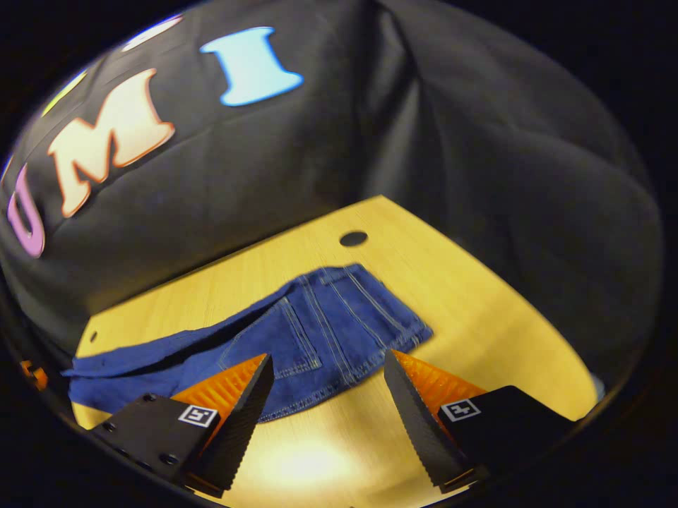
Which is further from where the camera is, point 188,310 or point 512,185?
point 512,185

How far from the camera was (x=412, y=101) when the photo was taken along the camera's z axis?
1.511 feet

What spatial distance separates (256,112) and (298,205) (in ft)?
0.89

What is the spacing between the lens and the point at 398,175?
57.7 cm

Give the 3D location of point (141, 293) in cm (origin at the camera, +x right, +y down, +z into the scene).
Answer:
(-49.9, 11.1, 40.6)

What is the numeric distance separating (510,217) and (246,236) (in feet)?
2.13

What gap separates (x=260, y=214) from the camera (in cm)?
50.0

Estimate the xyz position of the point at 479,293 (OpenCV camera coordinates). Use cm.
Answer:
(16.6, 5.1, 22.8)

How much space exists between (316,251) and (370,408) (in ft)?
0.91

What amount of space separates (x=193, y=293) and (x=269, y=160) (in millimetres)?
342

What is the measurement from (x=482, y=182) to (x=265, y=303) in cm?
57.4

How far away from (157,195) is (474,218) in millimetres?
776

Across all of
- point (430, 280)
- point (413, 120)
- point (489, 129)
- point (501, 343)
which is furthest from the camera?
point (413, 120)

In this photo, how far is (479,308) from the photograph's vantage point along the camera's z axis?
21.0cm

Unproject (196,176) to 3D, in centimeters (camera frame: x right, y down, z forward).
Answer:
(-29.5, -18.8, 38.4)

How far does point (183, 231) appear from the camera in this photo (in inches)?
17.35

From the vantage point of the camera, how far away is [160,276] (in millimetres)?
474

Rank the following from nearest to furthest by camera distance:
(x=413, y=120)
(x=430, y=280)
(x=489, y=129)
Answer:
(x=430, y=280) → (x=489, y=129) → (x=413, y=120)

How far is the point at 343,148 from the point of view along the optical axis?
1.601 feet

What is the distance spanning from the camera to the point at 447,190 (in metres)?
0.56

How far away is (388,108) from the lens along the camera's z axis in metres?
0.46

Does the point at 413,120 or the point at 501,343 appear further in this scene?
the point at 413,120

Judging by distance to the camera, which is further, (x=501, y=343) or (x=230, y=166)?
(x=230, y=166)
